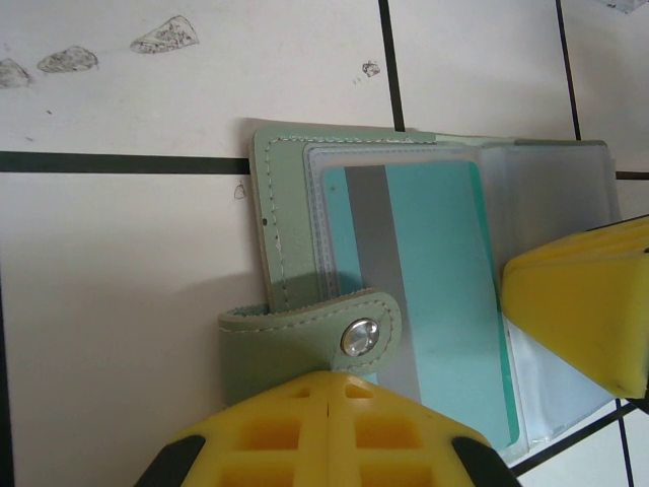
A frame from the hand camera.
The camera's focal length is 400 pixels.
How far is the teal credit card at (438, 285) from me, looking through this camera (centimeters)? 11.1 cm
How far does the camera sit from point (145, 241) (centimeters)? 8.3 cm
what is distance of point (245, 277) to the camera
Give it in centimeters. 9.3 cm
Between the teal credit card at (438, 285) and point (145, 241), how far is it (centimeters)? 7.6 cm
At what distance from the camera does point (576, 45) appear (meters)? 0.177 m
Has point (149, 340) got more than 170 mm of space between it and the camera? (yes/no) no
